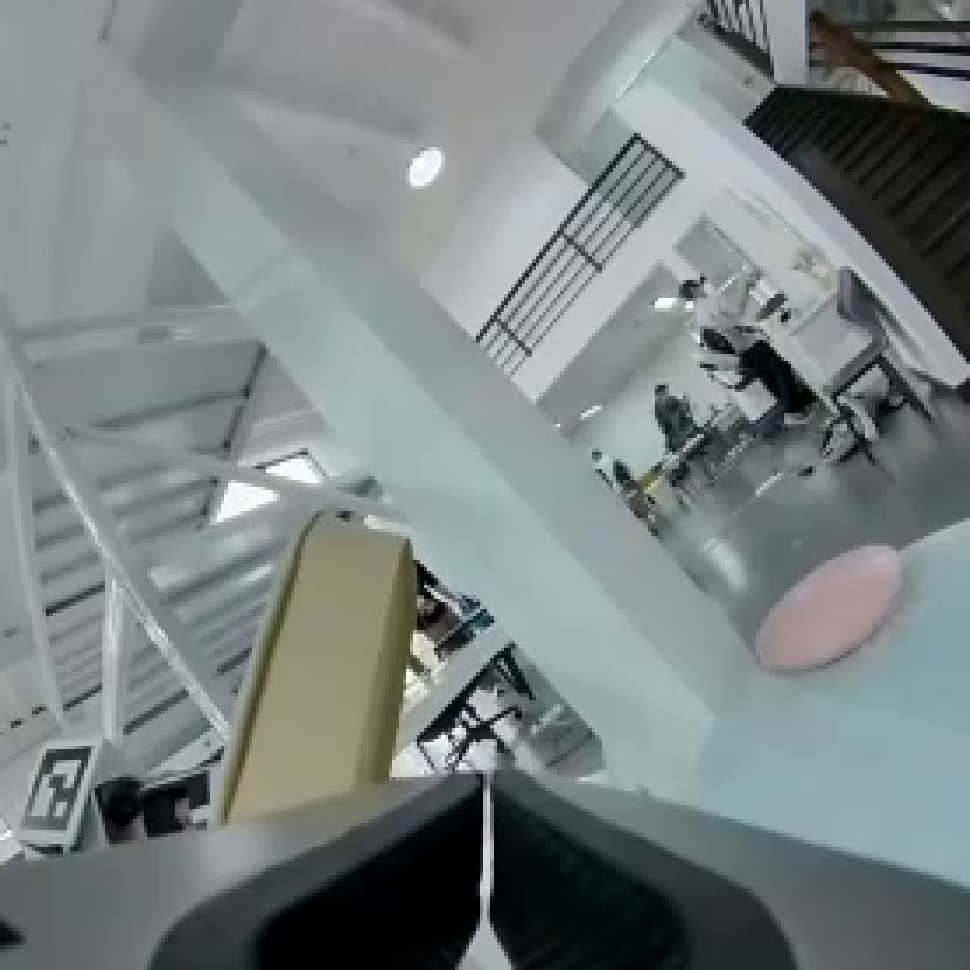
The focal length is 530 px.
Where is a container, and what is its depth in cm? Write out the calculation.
Position in the image: (323, 649)
Opposite edges: (249, 660), (403, 696)
Size in the image = sqrt((403 - 249)^2 + (696 - 660)^2) = 158 px
True size ≈ 5.9 cm
Depth = focal length * true size / size in the image = 530 * 5.9 / 158 = 19.8 cm
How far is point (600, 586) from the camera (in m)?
0.782
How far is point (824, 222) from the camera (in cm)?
190.1
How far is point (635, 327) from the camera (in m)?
6.151
